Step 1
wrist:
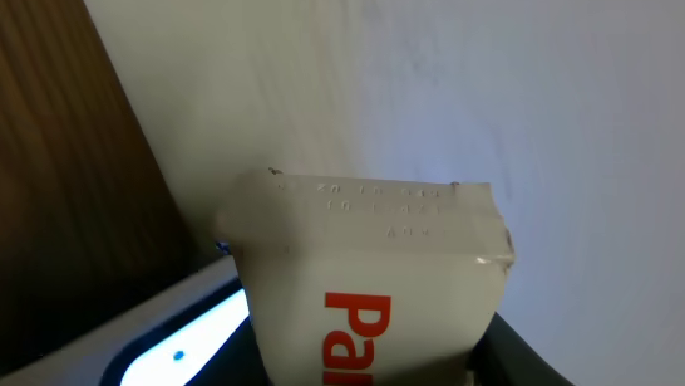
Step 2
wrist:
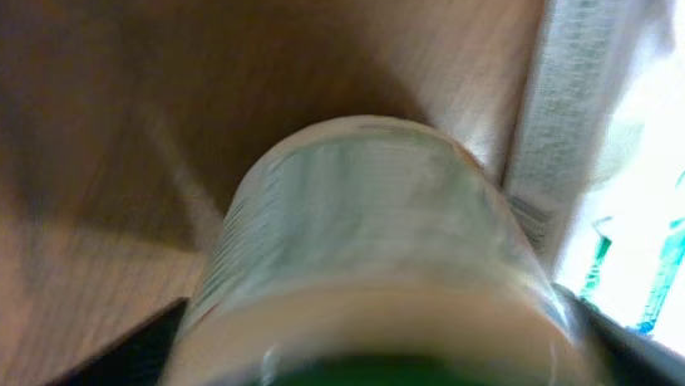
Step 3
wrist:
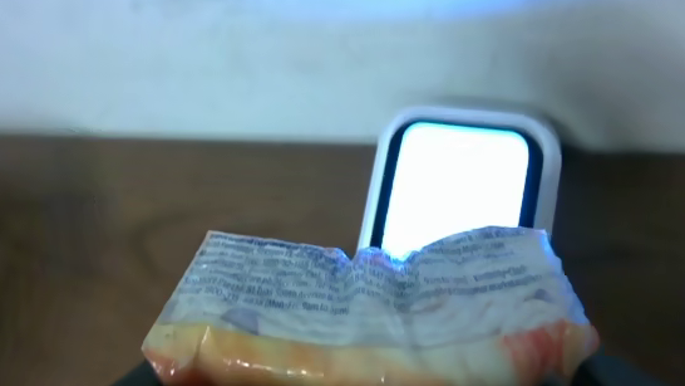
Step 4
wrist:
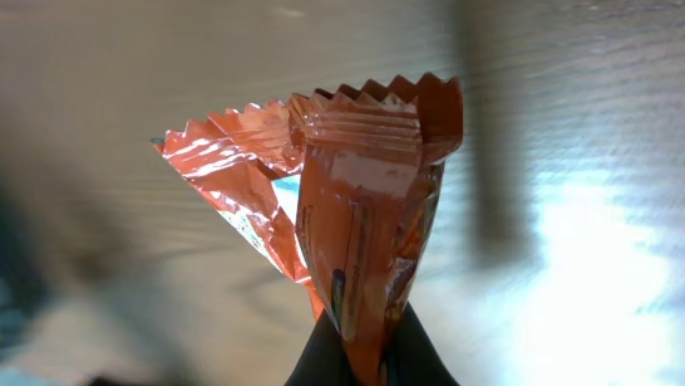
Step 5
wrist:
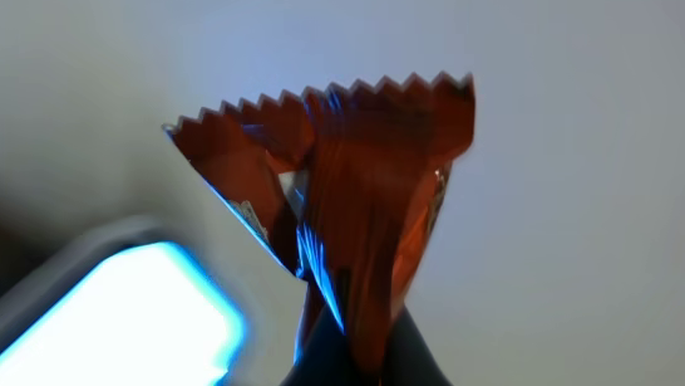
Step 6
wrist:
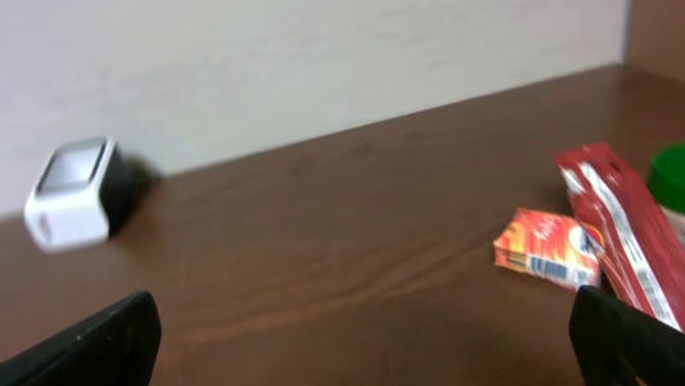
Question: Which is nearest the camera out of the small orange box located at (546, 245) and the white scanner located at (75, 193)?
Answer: small orange box

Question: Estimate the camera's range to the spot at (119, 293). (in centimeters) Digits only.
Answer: 40.0

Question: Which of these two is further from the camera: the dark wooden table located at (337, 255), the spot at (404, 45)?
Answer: spot at (404, 45)

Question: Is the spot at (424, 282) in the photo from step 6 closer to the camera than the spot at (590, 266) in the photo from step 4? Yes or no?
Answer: no

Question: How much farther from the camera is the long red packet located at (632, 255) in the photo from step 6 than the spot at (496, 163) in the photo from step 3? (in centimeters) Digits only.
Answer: 7.8

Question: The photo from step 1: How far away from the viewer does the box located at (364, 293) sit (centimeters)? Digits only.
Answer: 6.5

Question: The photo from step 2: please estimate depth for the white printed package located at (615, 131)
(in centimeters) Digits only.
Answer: 8.7

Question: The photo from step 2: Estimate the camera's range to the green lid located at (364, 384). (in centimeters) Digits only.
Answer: 5.3

